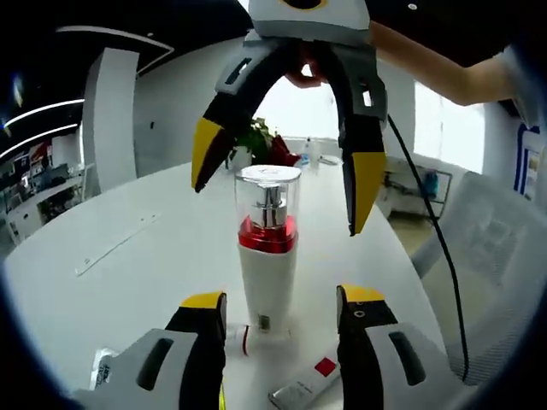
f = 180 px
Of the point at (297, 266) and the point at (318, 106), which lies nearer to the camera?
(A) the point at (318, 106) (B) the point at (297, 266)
B
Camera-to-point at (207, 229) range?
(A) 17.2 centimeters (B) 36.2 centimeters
B
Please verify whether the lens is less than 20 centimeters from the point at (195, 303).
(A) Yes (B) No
A
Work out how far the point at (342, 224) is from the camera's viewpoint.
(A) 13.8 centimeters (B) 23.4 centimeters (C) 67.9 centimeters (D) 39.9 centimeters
D
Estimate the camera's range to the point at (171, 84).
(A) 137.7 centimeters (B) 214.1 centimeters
B
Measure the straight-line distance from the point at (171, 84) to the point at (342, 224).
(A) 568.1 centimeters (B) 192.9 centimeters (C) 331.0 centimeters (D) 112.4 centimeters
C
